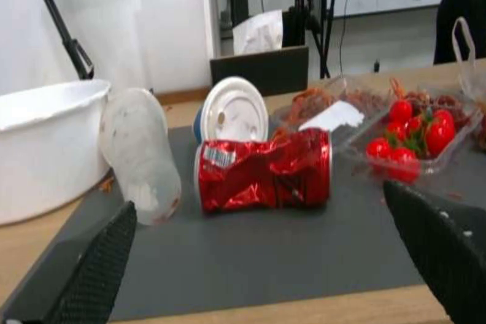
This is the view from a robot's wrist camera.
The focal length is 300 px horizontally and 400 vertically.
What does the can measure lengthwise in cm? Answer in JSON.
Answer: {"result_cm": 12.4}
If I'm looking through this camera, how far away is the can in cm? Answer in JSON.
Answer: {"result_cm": 29.7}
